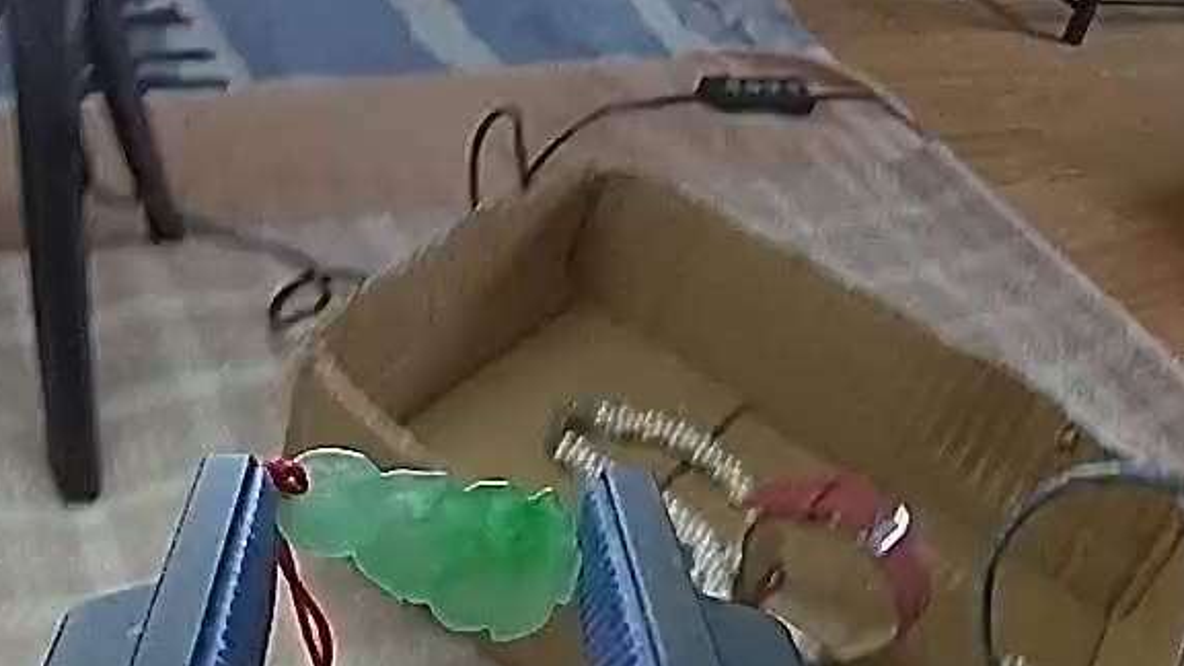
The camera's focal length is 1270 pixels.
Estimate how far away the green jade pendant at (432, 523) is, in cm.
12.1
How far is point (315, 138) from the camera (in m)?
0.554
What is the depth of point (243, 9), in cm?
68.2
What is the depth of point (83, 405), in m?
0.375
